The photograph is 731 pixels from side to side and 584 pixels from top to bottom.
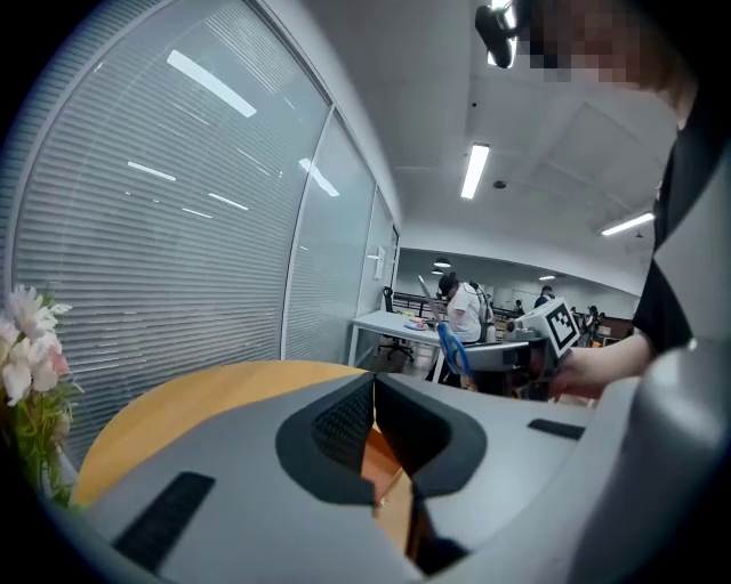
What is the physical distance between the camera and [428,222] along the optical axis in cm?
376.8

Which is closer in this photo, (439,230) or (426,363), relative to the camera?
(426,363)

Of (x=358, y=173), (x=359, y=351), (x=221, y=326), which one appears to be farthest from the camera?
(x=359, y=351)

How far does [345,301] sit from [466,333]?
4.193 feet

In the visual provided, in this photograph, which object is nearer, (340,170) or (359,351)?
(340,170)

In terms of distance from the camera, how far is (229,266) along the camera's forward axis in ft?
1.88

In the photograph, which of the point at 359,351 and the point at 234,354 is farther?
the point at 359,351

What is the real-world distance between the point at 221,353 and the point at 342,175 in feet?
4.59

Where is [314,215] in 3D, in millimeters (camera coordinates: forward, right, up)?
(1009, -333, 489)

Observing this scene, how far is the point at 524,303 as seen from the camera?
3985mm

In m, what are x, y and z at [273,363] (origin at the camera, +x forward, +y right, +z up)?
(0.689, -0.423, -0.321)

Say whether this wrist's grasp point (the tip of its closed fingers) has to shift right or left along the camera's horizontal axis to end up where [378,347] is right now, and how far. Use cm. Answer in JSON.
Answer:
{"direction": "right", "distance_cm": 18.7}

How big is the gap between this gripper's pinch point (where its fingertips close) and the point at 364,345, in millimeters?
2486

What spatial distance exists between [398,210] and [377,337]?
2.46m

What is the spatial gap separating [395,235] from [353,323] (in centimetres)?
247.7

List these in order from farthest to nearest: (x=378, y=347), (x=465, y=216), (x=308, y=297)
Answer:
(x=465, y=216)
(x=378, y=347)
(x=308, y=297)

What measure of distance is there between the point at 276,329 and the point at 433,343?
1303mm

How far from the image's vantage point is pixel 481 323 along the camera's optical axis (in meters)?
1.61

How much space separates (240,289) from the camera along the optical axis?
0.64 meters

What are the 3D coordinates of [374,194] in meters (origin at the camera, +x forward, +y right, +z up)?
(1.902, 0.078, 1.177)

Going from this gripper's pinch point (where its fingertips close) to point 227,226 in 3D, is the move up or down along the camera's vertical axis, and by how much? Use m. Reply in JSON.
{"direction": "up", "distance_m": 0.309}

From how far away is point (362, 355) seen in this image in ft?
8.09

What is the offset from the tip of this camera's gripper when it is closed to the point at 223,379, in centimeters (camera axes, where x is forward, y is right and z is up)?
(36.4, -52.6, -26.1)

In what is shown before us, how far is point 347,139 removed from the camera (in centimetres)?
114.7

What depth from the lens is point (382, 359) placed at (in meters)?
2.61

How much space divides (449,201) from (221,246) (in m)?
4.36

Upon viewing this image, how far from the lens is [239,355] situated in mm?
660
